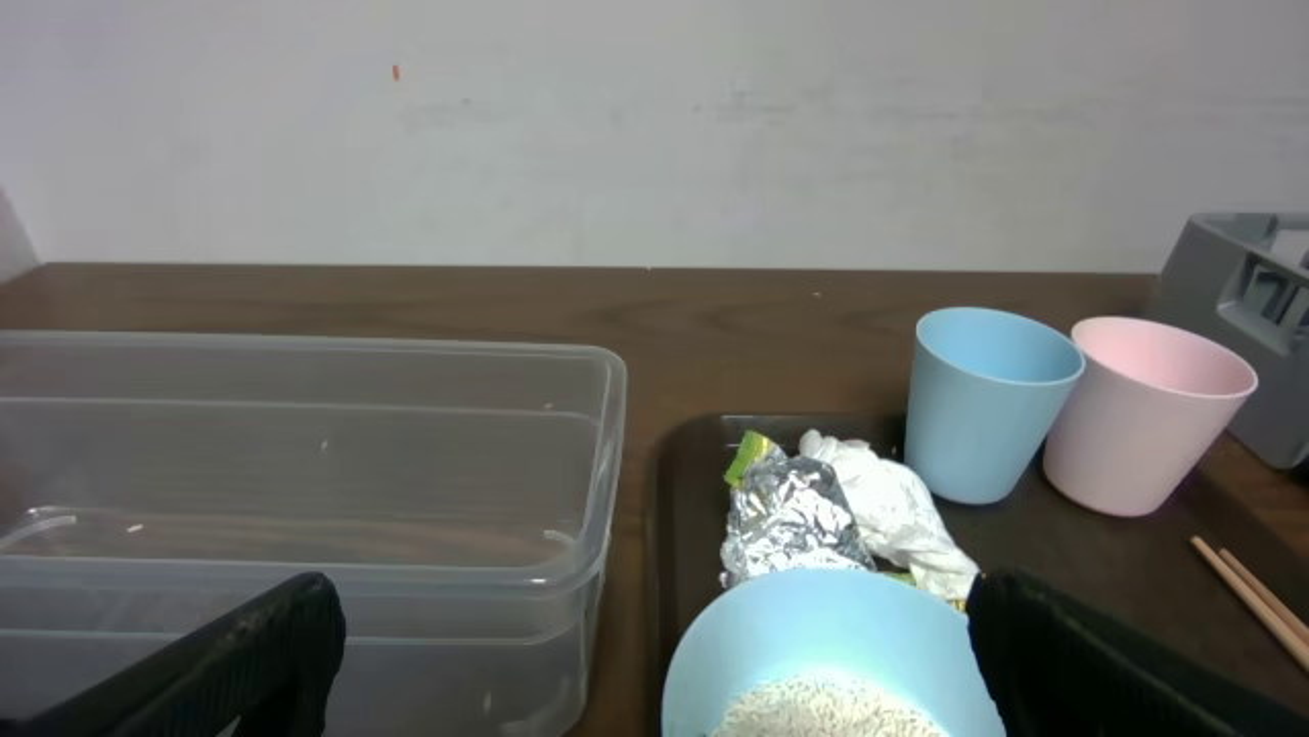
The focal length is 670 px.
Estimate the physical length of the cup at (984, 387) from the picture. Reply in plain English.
It measures roughly 99mm.
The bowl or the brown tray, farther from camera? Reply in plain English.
That would be the brown tray.
